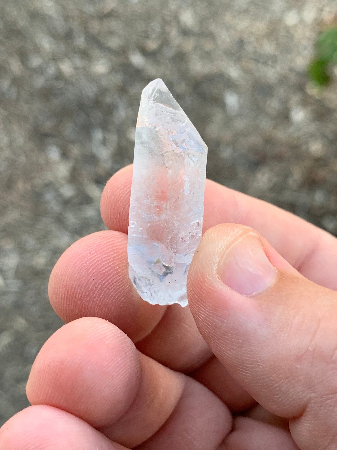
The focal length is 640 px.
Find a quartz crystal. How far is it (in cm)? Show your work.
Position in the image: (165, 198)
Edges: (161, 304), (163, 83)
Apparent span = √((163 − 161)² + (304 − 83)²) = 221 px
Real span ≈ 3.9 cm
Depth = focal length × real span / apparent span = 640 × 3.9 / 221 = 11.3 cm
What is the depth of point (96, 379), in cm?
11.1
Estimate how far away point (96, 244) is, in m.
0.124
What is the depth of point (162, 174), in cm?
11.1
